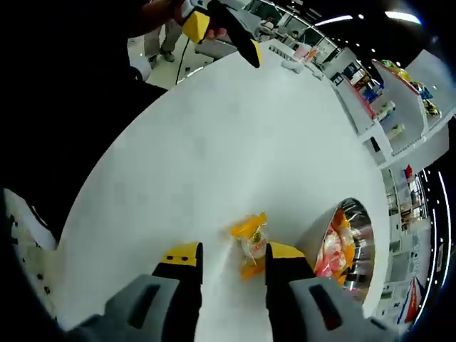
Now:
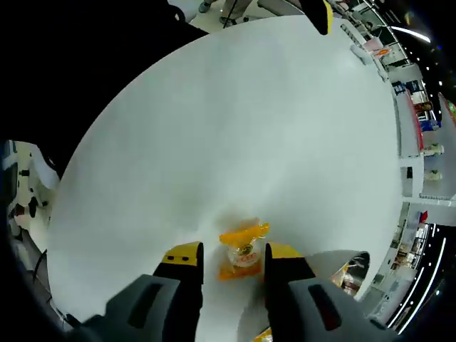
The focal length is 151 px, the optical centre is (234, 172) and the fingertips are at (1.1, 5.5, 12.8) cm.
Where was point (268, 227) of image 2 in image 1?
[265, 215]
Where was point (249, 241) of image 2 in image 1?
[256, 228]
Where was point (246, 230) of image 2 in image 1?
[251, 220]
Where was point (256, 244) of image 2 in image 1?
[262, 230]
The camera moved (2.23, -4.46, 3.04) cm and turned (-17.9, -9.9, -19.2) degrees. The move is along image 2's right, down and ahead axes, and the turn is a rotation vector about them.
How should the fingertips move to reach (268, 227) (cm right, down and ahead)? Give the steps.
In image 1: (265, 215)
Lens distortion: small
Without the rotation = (265, 215) rotated by (17.9, 9.9, 19.2) degrees = (283, 180)
Disparity in y = 180 - 227 = -47 px
Pixels from centre = 180 - 172 = 8 px
Depth = (focal length · move down - pixels from centre · move ahead) / disparity = (151 · (-4.46) - 8 · 3.04) / (-47) = (-673.46 - 24.32) / (-47) = -697.78 / (-47) = 14.8 cm
Right of the camera ≈ 3.5 cm
Down from the camera ≈ 5.8 cm
Offset = (right, down, depth) - fingertips = (3.5, 5.8, 14.8) - (1.1, 5.5, 12.8) = (2.4, 0.3, 2.0) cm
If I closed now, would that point be between the fingertips? no
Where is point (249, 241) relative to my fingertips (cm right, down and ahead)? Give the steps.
In image 1: (256, 228)
Lens distortion: small
Without the rotation = (256, 228) rotated by (17.9, 9.9, 19.2) degrees = (269, 188)
Disparity in y = 188 - 241 = -53 px
Pixels from centre = 188 - 172 = 16 px
Depth = (focal length · move down - pixels from centre · move ahead) / disparity = (151 · (-4.46) - 16 · 3.04) / (-53) = (-673.46 - 48.64) / (-53) = -722.1 / (-53) = 13.6 cm
Right of the camera ≈ 1.5 cm
Down from the camera ≈ 6.7 cm
Offset = (right, down, depth) - fingertips = (1.5, 6.7, 13.6) - (1.1, 5.5, 12.8) = (0.4, 1.2, 0.8) cm
If I closed now, would that point be between the fingertips? maybe
